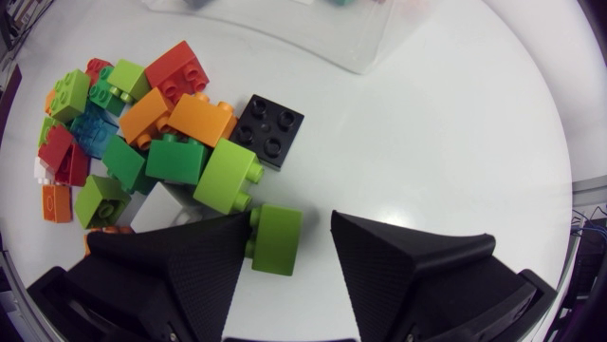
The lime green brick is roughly 0.02m across.
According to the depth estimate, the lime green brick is 0.09m from the camera.
